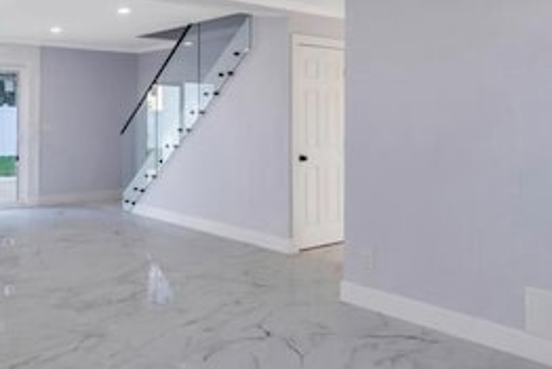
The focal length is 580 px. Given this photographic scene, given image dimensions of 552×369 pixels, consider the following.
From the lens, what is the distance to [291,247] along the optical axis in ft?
20.1

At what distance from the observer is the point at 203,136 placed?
6922mm

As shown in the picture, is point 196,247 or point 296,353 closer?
point 296,353

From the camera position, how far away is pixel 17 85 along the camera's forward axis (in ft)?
25.3

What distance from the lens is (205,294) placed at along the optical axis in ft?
15.1

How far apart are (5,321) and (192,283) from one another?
5.29 feet

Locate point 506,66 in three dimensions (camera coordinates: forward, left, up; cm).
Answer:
(378, -126, 71)

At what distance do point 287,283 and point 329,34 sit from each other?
271cm

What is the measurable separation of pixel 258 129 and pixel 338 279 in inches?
71.5

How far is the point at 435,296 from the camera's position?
418 centimetres

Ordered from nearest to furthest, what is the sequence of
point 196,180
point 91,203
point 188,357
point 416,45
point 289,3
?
point 188,357
point 416,45
point 289,3
point 196,180
point 91,203

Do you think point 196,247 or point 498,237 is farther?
point 196,247

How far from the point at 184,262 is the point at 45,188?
366 centimetres

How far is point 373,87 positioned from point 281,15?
1988 millimetres

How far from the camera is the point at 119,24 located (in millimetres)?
6628

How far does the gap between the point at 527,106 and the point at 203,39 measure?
411 centimetres

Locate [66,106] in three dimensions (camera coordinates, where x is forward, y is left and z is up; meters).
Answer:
(8.22, 3.11, 1.14)

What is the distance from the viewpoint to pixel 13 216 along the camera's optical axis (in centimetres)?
717

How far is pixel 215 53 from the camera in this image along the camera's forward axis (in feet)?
22.1

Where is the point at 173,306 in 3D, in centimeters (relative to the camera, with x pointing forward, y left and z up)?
(425, 75, -87)

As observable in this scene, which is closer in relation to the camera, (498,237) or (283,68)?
(498,237)

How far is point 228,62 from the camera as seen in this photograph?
258 inches

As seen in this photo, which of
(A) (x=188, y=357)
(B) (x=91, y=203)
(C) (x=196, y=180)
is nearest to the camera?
(A) (x=188, y=357)
